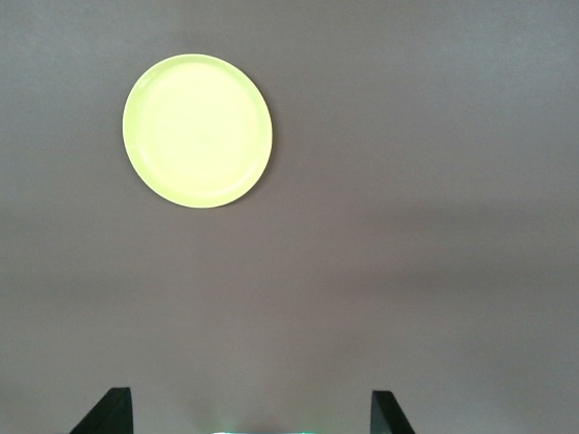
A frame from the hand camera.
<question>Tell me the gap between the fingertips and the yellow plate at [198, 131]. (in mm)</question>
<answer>420 millimetres</answer>
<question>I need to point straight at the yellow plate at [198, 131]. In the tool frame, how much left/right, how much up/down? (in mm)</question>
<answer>left by 92 millimetres, up by 172 millimetres</answer>
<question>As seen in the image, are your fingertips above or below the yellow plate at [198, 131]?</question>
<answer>below</answer>
